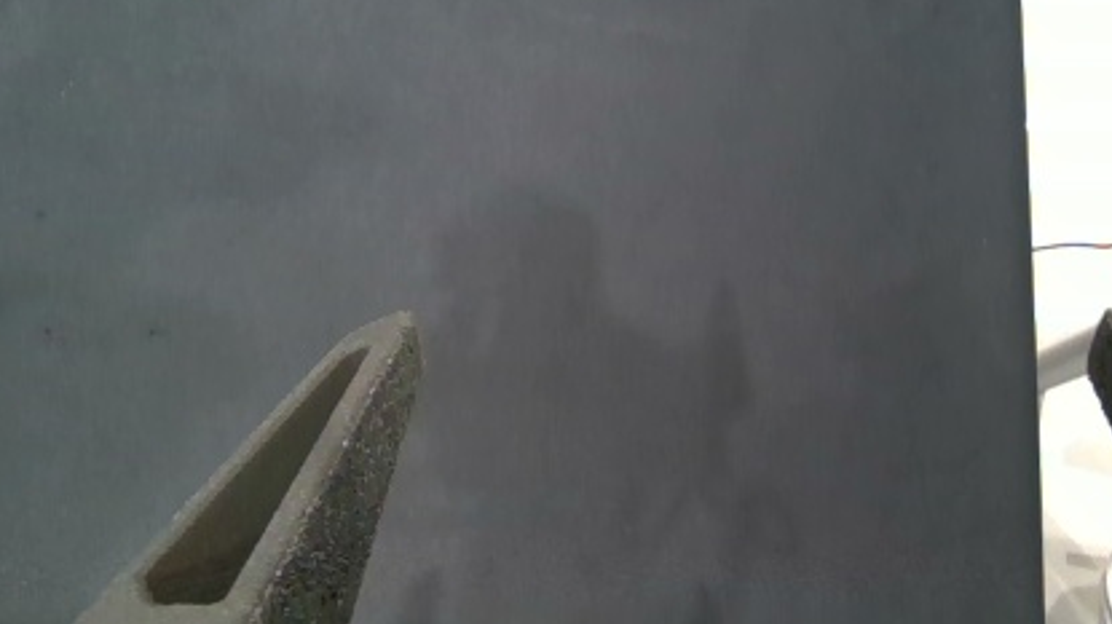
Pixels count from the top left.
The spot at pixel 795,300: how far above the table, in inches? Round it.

0

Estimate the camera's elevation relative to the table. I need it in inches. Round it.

13

